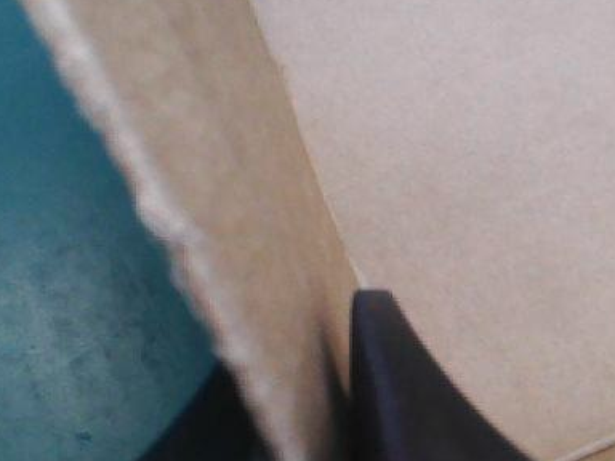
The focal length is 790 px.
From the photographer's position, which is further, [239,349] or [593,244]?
[593,244]

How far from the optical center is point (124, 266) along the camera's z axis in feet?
0.662

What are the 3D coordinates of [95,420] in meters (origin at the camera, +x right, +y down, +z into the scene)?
(-0.054, 0.048, 0.211)

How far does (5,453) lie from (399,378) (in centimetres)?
15.5

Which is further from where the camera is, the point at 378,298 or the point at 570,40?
the point at 570,40

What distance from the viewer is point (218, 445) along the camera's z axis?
0.080 metres

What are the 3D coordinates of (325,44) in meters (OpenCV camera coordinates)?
(0.004, -0.044, 0.184)

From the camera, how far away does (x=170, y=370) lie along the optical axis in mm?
208

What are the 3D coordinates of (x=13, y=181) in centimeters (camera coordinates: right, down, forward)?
(-7.3, -1.2, 19.7)

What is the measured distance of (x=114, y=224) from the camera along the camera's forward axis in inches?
7.84

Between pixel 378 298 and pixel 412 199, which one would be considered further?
pixel 412 199

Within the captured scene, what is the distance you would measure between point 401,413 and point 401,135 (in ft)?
0.371

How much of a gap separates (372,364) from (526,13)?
0.119 m

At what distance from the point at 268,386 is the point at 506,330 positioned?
0.122m

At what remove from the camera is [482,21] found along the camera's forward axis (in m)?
0.183

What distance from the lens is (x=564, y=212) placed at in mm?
193

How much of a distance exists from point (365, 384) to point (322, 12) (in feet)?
0.370

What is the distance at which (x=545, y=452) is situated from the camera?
205 mm

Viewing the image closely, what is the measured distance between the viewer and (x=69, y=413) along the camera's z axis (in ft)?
0.691

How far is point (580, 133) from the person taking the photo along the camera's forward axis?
7.43 inches

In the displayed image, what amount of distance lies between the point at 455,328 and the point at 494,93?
59mm
